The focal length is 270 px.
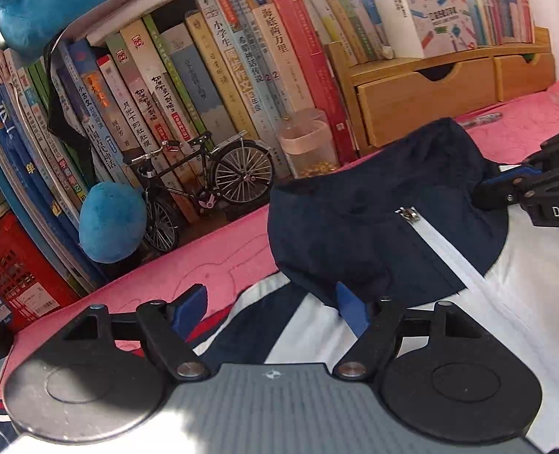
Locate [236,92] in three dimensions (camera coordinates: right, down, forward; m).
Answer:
(-0.043, -0.137, 0.255)

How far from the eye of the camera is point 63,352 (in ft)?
0.172

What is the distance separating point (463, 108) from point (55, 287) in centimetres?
53.7

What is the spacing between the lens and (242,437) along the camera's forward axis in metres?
0.040

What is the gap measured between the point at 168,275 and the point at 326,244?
0.496 feet

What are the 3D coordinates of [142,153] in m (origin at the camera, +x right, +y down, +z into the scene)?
(-0.136, -0.073, 0.243)

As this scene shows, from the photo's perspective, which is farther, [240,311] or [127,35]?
[127,35]

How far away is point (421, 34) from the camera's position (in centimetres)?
21.0

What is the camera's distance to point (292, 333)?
13.0 cm

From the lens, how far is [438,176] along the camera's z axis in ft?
0.602

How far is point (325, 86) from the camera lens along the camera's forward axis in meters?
0.235

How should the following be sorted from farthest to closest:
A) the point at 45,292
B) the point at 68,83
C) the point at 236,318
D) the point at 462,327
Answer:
the point at 45,292
the point at 68,83
the point at 236,318
the point at 462,327

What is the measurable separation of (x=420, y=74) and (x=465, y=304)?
0.241 meters

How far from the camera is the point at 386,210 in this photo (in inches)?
7.37

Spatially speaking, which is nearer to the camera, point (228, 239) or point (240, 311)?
point (240, 311)

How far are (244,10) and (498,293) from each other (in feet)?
0.994

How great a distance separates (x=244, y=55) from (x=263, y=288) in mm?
218

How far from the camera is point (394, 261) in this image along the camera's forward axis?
0.506 ft

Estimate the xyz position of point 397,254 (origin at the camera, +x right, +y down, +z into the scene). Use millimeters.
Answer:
(72, 17, 156)

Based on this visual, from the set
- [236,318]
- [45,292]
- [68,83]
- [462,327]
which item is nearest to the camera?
[462,327]

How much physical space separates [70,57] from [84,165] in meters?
0.114

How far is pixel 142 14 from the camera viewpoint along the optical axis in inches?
6.92

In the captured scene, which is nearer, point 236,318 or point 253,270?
point 236,318
